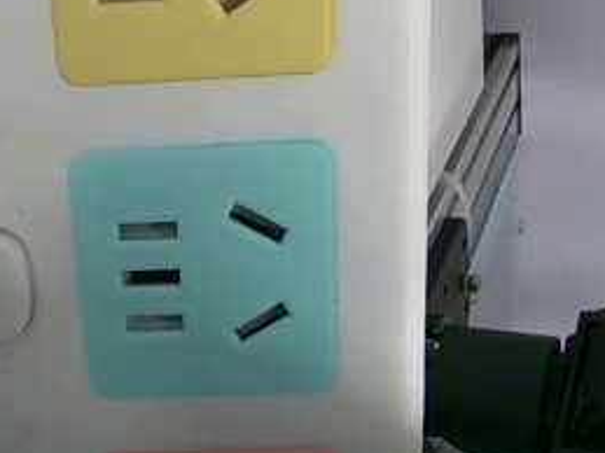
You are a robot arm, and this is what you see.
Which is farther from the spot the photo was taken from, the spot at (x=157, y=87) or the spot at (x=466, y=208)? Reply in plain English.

Of the spot at (x=157, y=87) and the spot at (x=466, y=208), the one with the larger depth is the spot at (x=466, y=208).

